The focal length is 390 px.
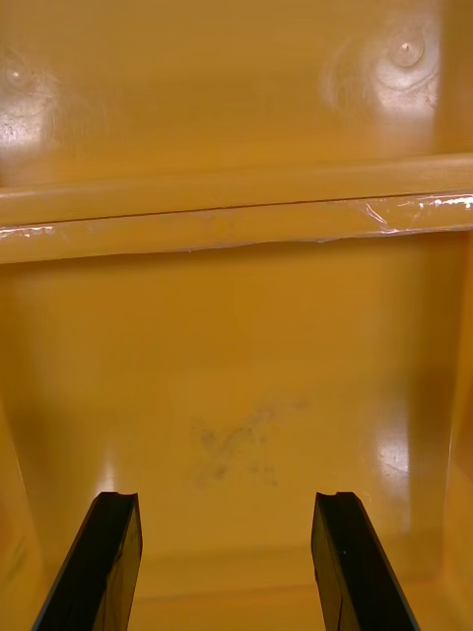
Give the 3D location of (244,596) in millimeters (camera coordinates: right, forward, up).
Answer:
(13, 297, -218)

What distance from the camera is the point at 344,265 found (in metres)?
0.23

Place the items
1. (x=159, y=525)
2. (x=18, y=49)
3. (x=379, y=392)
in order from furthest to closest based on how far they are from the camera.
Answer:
1. (x=159, y=525)
2. (x=379, y=392)
3. (x=18, y=49)

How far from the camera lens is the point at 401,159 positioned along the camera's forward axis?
0.16 metres

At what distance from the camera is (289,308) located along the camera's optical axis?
240 mm

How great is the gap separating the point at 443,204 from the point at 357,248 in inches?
2.77

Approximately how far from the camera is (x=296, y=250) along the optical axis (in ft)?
0.76

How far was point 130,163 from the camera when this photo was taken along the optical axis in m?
0.21

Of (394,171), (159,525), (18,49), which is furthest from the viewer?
(159,525)

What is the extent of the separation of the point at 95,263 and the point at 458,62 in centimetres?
23.0

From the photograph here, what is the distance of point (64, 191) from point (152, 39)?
105 mm

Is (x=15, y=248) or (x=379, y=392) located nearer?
(x=15, y=248)

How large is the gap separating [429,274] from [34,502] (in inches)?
12.06

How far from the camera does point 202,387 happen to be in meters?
0.25

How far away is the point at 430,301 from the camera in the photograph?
243 mm

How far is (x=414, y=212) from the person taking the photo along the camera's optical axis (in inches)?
6.46

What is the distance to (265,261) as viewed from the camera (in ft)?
0.76

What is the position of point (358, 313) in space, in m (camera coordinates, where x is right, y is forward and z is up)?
(0.081, 0.243, 0.001)

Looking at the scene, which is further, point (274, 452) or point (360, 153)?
point (274, 452)

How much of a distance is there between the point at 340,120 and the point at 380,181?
2.96 inches

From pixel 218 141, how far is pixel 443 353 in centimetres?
19.4

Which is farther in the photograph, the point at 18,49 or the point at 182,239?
the point at 18,49

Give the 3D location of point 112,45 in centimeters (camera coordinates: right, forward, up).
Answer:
(-6.0, 19.9, 14.0)
